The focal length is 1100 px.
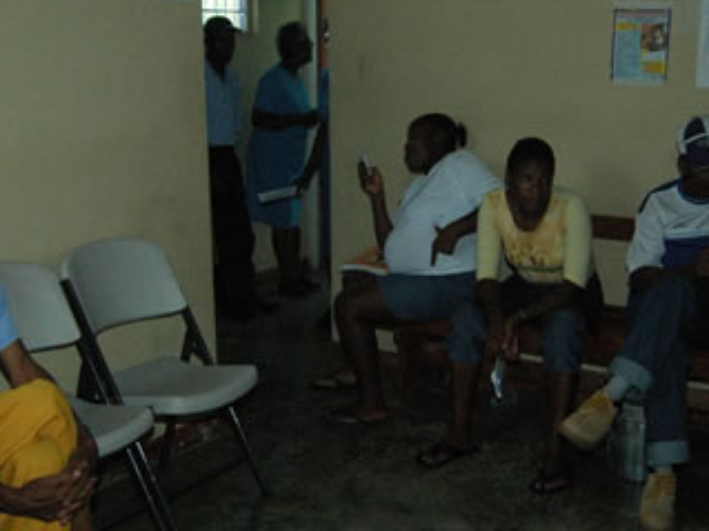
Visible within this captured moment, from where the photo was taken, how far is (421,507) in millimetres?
3925

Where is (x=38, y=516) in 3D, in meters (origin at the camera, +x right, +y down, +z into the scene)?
(-0.80, 0.64, 2.78)

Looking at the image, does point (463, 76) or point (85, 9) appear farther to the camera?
point (463, 76)

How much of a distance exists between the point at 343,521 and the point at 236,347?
2213 millimetres

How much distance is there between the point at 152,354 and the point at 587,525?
73.9 inches

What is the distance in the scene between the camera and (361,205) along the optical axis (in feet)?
18.6

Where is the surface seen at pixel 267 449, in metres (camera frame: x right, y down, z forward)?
(-0.35, 0.75, 4.49)

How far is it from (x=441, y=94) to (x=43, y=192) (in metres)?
2.11

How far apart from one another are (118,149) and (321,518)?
1.59 metres

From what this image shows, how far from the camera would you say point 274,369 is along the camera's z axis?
5531 millimetres

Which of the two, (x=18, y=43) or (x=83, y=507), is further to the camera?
(x=18, y=43)

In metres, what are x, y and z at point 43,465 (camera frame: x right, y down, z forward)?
(-0.80, 0.52, 2.84)

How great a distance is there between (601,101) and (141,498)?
103 inches

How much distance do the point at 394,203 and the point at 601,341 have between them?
1.54 metres

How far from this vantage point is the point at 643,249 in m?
4.25

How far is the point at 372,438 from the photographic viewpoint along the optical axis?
4.60 metres

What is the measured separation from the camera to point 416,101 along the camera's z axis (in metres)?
5.37

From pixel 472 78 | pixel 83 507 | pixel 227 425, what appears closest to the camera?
pixel 83 507

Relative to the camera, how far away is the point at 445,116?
195 inches

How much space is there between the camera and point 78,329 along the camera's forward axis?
12.4ft

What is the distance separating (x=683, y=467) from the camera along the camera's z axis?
14.0 ft

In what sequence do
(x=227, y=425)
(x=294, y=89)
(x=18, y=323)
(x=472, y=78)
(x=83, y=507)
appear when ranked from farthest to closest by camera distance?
(x=294, y=89) → (x=472, y=78) → (x=227, y=425) → (x=18, y=323) → (x=83, y=507)

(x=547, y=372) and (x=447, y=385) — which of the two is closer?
(x=547, y=372)
